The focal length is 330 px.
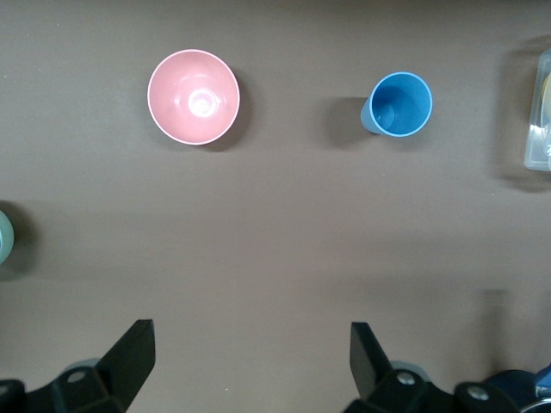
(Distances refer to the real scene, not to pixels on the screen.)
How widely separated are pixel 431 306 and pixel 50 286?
67.3cm

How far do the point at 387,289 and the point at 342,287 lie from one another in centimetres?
8.0

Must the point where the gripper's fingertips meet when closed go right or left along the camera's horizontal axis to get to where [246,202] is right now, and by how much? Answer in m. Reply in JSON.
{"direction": "left", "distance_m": 0.041}

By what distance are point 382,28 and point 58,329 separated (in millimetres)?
758

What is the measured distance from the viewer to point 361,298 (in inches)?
22.87

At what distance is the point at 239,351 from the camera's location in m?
0.59

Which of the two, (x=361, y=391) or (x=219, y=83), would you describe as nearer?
(x=361, y=391)

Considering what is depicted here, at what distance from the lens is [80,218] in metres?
0.57

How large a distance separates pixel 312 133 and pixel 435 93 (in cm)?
20.9

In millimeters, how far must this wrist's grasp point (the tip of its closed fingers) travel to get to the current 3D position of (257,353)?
477

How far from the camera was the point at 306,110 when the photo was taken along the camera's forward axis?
541 millimetres

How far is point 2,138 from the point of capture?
550 mm

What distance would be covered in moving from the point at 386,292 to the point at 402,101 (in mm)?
319

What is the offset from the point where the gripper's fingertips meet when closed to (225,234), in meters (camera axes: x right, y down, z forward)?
(-0.077, -0.014, 0.404)

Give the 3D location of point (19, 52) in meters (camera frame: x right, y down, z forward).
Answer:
(-0.416, -0.250, 0.533)

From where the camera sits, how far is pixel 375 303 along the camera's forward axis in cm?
58.2

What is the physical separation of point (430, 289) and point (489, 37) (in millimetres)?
423

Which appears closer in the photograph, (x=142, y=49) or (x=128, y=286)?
(x=142, y=49)

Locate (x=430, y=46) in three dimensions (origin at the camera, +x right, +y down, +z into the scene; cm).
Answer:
(24.4, -25.7, 52.6)

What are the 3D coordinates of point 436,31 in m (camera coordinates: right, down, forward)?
(0.251, -0.280, 0.523)

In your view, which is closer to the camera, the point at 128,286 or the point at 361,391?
the point at 361,391

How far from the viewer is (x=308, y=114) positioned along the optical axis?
1.777 ft

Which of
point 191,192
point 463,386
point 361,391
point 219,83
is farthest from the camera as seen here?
point 191,192

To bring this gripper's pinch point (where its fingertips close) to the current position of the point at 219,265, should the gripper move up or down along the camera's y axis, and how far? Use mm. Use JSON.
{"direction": "down", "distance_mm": 40}

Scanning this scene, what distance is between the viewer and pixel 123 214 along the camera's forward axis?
56.5 cm

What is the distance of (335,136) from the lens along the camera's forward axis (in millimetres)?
546

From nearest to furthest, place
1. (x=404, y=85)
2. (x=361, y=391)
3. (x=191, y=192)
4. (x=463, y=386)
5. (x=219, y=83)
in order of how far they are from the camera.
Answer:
1. (x=463, y=386)
2. (x=361, y=391)
3. (x=404, y=85)
4. (x=219, y=83)
5. (x=191, y=192)
